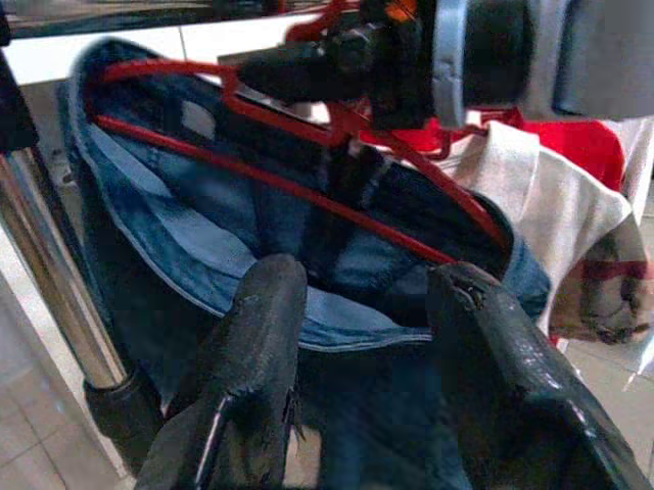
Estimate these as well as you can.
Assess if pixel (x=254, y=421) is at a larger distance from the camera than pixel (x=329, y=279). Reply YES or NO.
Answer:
NO
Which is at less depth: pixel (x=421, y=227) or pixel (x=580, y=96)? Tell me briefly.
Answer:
In the depth comparison of pixel (x=421, y=227) and pixel (x=580, y=96), the closer one is pixel (x=580, y=96).
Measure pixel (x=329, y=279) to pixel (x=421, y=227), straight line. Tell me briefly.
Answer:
Between pixel (x=329, y=279) and pixel (x=421, y=227), the distance is 7.7 centimeters.
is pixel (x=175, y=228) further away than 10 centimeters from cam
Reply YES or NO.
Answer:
YES
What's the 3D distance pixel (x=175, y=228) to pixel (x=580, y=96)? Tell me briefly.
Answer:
The vector from pixel (x=175, y=228) to pixel (x=580, y=96) has a length of 23.5 centimeters.
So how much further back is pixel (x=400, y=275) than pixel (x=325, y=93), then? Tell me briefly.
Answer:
Subtracting the depth of pixel (x=325, y=93) from that of pixel (x=400, y=275) gives 8.2 centimeters.
